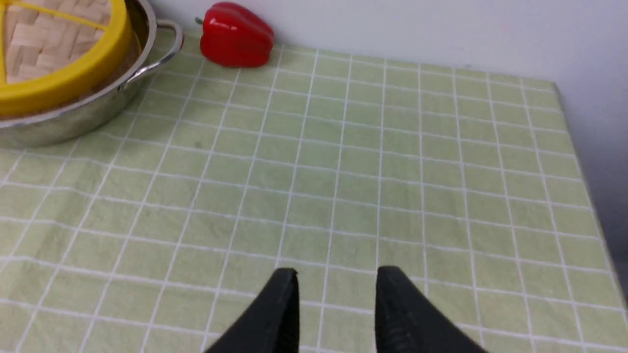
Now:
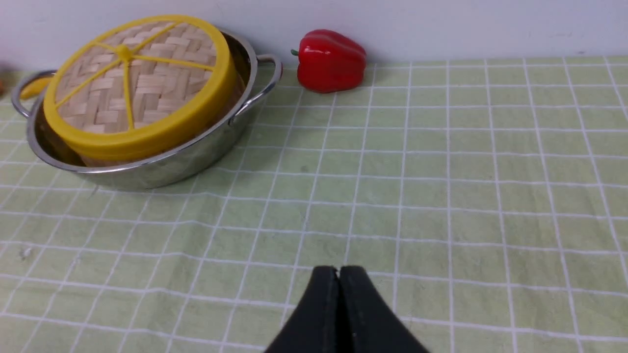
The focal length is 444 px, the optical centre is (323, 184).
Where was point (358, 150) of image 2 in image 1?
[256, 132]
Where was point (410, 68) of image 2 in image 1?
[316, 56]
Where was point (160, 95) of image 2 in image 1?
[40, 50]
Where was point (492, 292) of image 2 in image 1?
[362, 279]
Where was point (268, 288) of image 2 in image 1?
[148, 264]
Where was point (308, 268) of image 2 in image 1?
[193, 247]
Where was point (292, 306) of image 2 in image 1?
[172, 284]
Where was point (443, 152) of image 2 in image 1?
[337, 144]
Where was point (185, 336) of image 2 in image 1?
[51, 309]
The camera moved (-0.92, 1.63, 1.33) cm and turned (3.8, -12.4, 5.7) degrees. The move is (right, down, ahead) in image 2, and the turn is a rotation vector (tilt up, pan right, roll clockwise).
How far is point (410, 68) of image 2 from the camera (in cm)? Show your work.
In image 1: (316, 56)
Lens distortion: small
Without the rotation = (316, 56) rotated by (-3.8, 12.4, -5.7) degrees = (401, 82)
Parallax in y = 82 - 68 = 14 px
Pixels from centre = 82 - 184 = -102 px
Depth = (focal length * move down - pixels from centre * move ahead) / parallax = (444 * 1.63 - (-102) * 1.33) / 14 = (723.72 - (-135.66)) / 14 = 859.38 / 14 = 61.4 cm
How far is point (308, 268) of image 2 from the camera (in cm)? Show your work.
In image 1: (193, 247)
Lens distortion: small
Without the rotation = (193, 247) rotated by (-3.8, 12.4, -5.7) degrees = (300, 282)
Parallax in y = 282 - 268 = 14 px
Pixels from centre = 282 - 184 = 98 px
Depth = (focal length * move down - pixels from centre * move ahead) / parallax = (444 * 1.63 - 98 * 1.33) / 14 = (723.72 - 130.34) / 14 = 593.38 / 14 = 42.4 cm
